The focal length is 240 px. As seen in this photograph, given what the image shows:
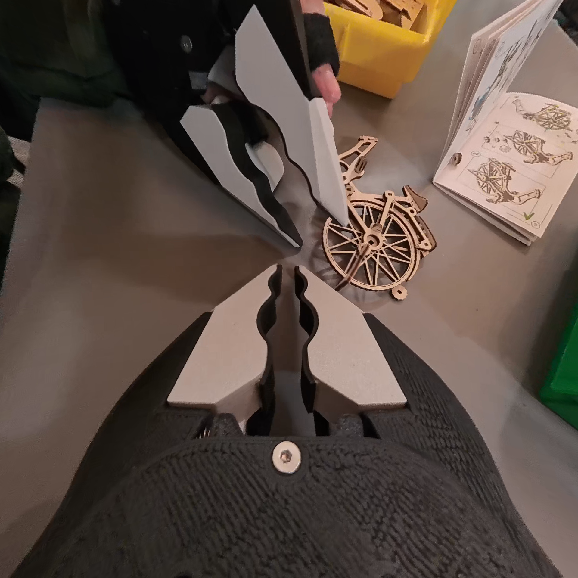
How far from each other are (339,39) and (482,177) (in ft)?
0.53

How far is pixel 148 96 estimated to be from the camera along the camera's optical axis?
0.14 metres

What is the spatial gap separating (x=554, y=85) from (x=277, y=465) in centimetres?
44.8

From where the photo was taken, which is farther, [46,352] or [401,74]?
[401,74]

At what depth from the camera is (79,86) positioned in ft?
0.65

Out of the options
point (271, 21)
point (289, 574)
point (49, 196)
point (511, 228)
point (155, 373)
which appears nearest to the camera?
point (289, 574)

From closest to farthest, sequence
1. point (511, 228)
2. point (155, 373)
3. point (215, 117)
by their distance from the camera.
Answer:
point (155, 373) < point (215, 117) < point (511, 228)

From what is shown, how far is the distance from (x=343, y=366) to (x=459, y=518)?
1.51 inches

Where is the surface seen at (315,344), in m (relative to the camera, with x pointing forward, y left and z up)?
(0.082, -0.009, -0.019)

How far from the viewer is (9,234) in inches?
6.49

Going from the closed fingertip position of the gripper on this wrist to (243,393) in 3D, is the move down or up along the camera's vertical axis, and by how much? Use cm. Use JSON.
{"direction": "down", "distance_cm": 4.3}

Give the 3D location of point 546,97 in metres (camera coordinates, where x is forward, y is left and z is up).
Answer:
(0.258, -0.274, 0.203)

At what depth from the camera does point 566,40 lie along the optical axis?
0.30 m

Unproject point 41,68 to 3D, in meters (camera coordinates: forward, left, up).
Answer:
(0.189, 0.192, 0.172)

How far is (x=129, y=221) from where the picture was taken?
0.17 metres

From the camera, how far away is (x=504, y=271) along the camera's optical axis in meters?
0.18

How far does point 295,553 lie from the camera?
0.04 m

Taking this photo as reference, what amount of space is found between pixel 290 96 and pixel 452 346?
171 mm

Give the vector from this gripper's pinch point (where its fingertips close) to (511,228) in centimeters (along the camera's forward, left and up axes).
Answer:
(3.9, -17.6, 3.4)

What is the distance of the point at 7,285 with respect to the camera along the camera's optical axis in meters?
0.15

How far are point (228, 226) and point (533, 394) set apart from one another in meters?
0.23

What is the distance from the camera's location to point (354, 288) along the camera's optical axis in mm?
166

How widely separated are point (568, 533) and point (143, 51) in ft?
1.10

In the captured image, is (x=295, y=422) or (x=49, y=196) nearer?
(x=295, y=422)

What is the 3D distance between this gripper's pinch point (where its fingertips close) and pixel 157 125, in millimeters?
169

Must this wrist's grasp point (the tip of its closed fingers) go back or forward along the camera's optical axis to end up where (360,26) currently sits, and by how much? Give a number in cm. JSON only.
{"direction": "forward", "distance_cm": 2.8}

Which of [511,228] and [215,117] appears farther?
[511,228]
